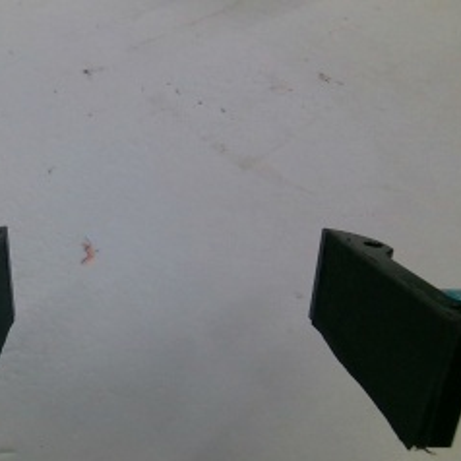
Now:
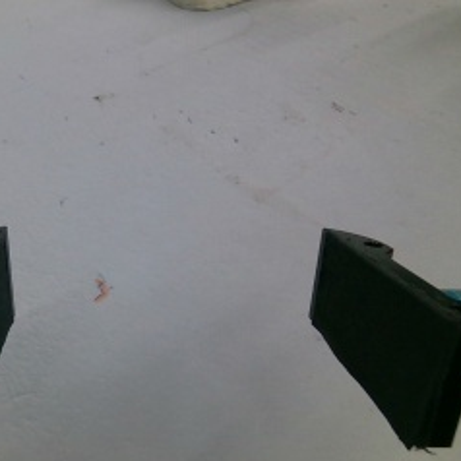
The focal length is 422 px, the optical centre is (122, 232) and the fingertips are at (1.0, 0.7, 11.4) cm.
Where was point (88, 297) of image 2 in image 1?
[74, 260]
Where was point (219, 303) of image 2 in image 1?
[204, 264]
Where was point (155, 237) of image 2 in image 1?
[142, 203]
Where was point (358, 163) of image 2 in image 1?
[343, 131]
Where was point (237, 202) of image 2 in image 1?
[222, 169]
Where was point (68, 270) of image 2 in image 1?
[56, 234]
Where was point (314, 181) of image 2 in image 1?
[299, 148]
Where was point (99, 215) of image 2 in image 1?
[87, 183]
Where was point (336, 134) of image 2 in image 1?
[322, 103]
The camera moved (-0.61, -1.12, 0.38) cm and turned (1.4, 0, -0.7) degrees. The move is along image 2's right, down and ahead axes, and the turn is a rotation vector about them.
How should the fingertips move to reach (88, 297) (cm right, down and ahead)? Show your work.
In image 1: (74, 260)
Lens distortion: small
Without the rotation = (74, 260) rotated by (-1.4, 0, 0.7) degrees = (74, 270)
Parallax in y = 270 − 297 = -27 px
Pixels from centre = 270 − 232 = 38 px
Depth = (focal length × move down − pixels from centre × move ahead) ÷ parallax = (422 × (-1.12) − 38 × 0.38) ÷ (-27) = (-472.64 − 14.44) ÷ (-27) = -487.08 ÷ (-27) = 18.0 cm
Right of the camera = (x − centre x) × depth ÷ focal length = (88 − 122) × 18.0 ÷ 422 = -1.5 cm
Down from the camera = (y − centre y) × depth ÷ focal length = (297 − 232) × 18.0 ÷ 422 = 2.8 cm
From the fingertips = (right, down, depth) − fingertips = (-1.5, 2.8, 18.0) − (1.0, 0.7, 11.4) = (-2.5, 2.1, 6.6) cm
Is that point where the fingertips would close? no
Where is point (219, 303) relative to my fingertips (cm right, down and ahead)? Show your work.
In image 1: (204, 264)
Lens distortion: small
Without the rotation = (204, 264) rotated by (-1.4, 0, 0.7) degrees = (204, 275)
Parallax in y = 275 − 303 = -28 px
Pixels from centre = 275 − 232 = 43 px
Depth = (focal length × move down − pixels from centre × move ahead) ÷ parallax = (422 × (-1.12) − 43 × 0.38) ÷ (-28) = (-472.64 − 16.34) ÷ (-28) = -488.98 ÷ (-28) = 17.5 cm
Right of the camera = (x − centre x) × depth ÷ focal length = (219 − 122) × 17.5 ÷ 422 = 4.0 cm
Down from the camera = (y − centre y) × depth ÷ focal length = (303 − 232) × 17.5 ÷ 422 = 2.9 cm
From the fingertips = (right, down, depth) − fingertips = (4.0, 2.9, 17.5) − (1.0, 0.7, 11.4) = (3.0, 2.2, 6.1) cm
Is that point where the fingertips would close? no
